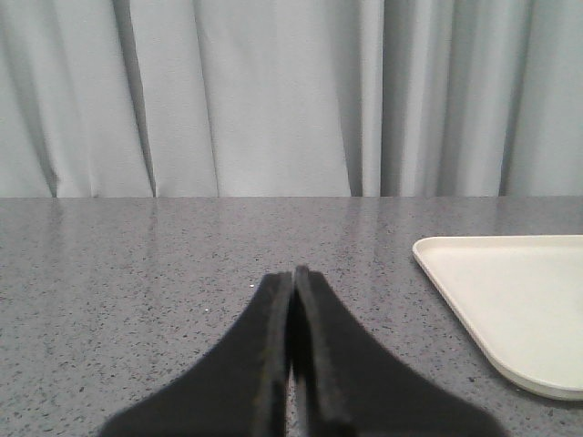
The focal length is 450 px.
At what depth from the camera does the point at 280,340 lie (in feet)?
0.26

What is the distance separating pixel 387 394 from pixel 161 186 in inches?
23.64

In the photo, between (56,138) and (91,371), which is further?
(56,138)

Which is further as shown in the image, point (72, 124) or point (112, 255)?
point (72, 124)

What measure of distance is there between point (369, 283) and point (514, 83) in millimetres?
415

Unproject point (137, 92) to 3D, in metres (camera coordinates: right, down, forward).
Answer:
(-0.206, -0.141, 0.598)

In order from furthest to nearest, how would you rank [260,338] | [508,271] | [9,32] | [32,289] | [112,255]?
1. [9,32]
2. [112,255]
3. [508,271]
4. [32,289]
5. [260,338]

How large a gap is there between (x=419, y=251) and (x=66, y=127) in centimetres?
48.4

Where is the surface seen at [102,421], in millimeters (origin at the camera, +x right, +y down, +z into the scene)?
(-97, 114, 231)

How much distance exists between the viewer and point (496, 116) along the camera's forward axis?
616 millimetres

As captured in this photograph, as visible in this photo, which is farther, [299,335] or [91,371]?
[91,371]

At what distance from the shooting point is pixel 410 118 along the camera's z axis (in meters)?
0.63

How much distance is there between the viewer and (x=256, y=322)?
0.281 ft

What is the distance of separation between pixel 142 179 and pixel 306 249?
29.5 cm

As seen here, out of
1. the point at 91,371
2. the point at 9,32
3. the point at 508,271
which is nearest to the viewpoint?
the point at 91,371

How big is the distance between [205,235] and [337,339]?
425 mm

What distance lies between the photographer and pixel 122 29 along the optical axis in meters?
0.58

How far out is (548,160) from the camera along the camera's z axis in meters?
0.65

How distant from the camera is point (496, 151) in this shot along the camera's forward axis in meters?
0.63

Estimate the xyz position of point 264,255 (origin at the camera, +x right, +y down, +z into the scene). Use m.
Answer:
(-0.027, 0.056, 0.436)

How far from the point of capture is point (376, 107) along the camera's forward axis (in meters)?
0.61

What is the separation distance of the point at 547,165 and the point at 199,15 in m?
0.53

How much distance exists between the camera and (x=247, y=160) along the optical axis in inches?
24.67
